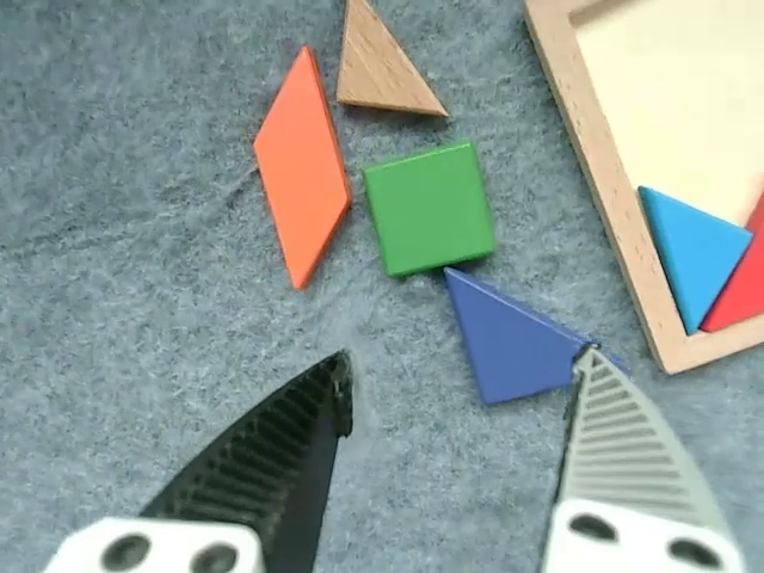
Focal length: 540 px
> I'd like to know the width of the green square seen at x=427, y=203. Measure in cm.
I'd say 3.5 centimeters.
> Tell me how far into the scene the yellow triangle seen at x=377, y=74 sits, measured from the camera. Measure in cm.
Estimated at 16.2 centimeters.
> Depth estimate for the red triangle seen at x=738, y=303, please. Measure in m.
0.162 meters from the camera.
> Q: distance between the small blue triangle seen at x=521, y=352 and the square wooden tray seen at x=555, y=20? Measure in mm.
My estimate is 99 millimeters.
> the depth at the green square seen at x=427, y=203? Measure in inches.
6.6 inches.
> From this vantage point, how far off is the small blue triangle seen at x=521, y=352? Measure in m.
0.173 meters or so.
